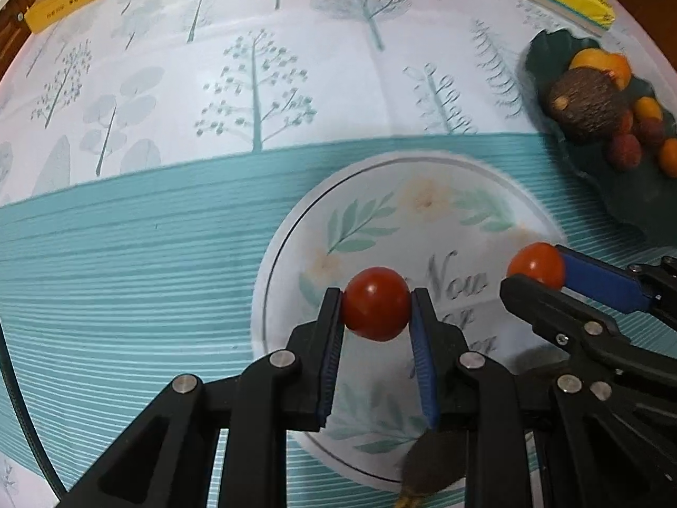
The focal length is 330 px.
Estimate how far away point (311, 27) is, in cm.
23.6
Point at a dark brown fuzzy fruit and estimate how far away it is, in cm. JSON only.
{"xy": [585, 101], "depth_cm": 17.7}
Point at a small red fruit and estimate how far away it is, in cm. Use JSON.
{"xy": [377, 296], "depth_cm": 10.9}
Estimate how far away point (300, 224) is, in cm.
17.3
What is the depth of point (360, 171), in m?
0.190
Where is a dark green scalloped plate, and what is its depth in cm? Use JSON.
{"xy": [649, 201], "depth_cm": 21.0}
